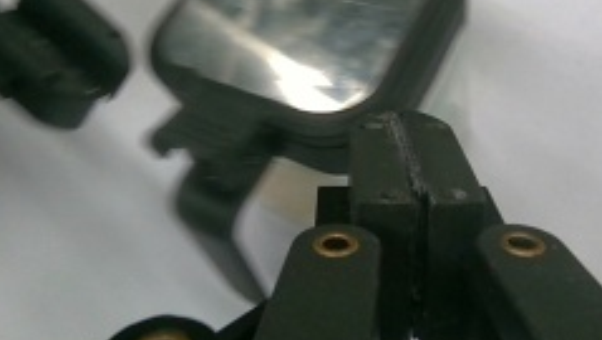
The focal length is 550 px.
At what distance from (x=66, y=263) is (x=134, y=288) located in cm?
3.6

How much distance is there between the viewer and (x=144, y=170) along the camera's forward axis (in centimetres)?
24.9

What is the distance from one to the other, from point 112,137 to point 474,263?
225 mm

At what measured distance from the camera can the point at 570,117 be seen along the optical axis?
0.201m

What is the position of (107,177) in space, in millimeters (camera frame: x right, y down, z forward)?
(-85, 3, 253)

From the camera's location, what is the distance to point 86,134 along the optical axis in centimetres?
26.9

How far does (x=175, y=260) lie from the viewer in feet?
0.731

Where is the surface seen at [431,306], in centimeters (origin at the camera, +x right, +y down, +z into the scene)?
(1.8, 1.9, 7.6)

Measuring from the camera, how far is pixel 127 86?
277 millimetres

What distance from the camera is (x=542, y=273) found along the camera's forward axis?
0.206 ft

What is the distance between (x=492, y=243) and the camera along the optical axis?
0.225 ft

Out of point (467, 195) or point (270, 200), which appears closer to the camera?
point (467, 195)

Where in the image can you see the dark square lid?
[311, 18]

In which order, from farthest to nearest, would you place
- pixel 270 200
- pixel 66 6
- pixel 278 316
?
pixel 270 200 → pixel 66 6 → pixel 278 316

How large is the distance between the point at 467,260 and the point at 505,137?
0.485ft

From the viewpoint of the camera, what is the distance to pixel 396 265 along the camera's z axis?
0.250ft

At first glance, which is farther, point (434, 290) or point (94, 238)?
point (94, 238)

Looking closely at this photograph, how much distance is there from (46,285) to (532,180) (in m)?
0.196
